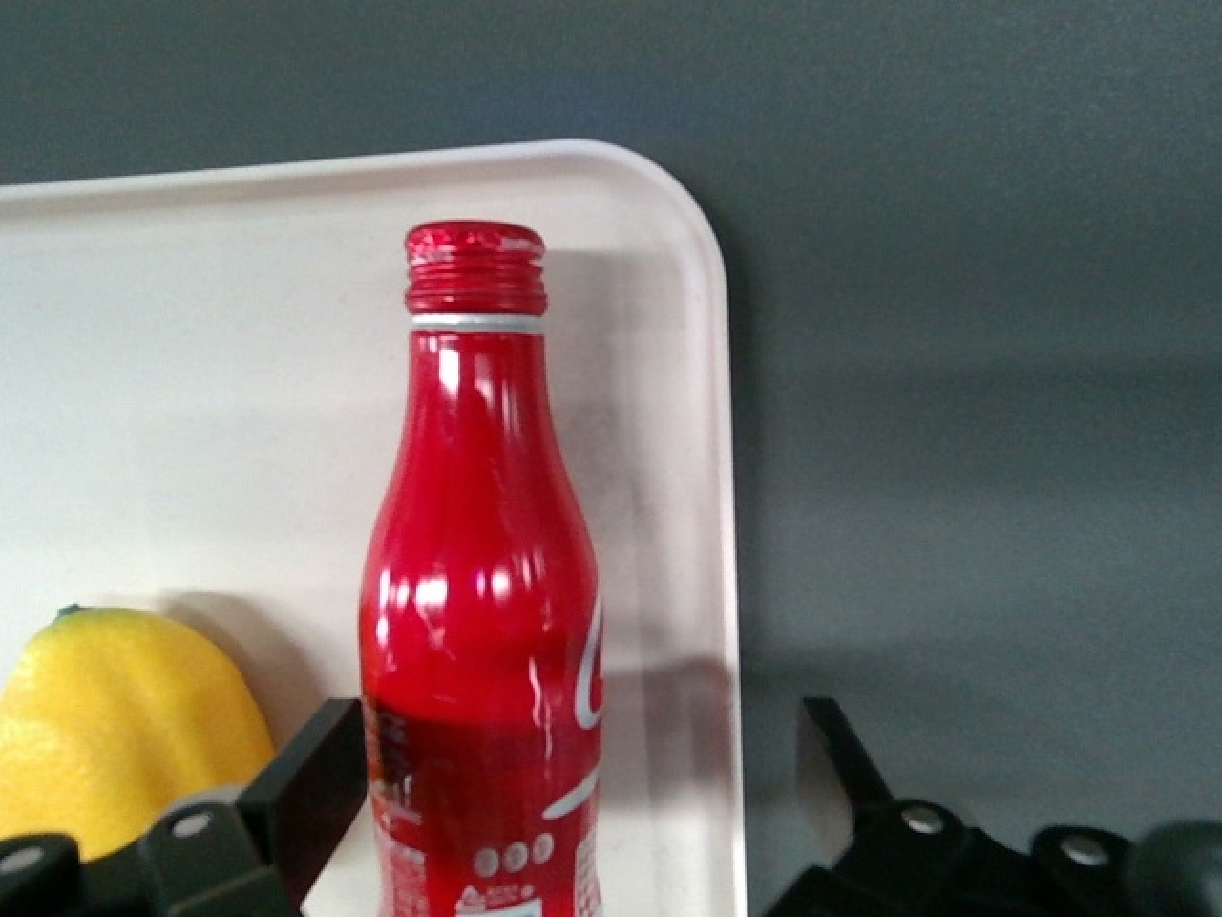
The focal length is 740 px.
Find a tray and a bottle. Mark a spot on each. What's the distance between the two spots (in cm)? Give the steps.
Tray: pixel (205, 333), depth ≈ 18.9 cm
Bottle: pixel (482, 610), depth ≈ 13.5 cm
Difference across the image ≈ 10.2 cm
Depth difference = 18.9 - 13.5 = 5.4 cm
Distance = sqrt(difference across the image^2 + depth difference^2) = sqrt(10.2^2 + 5.4^2) = 11.5 cm
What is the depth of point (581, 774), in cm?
14.9
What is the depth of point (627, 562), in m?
0.188
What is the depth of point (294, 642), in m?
0.198
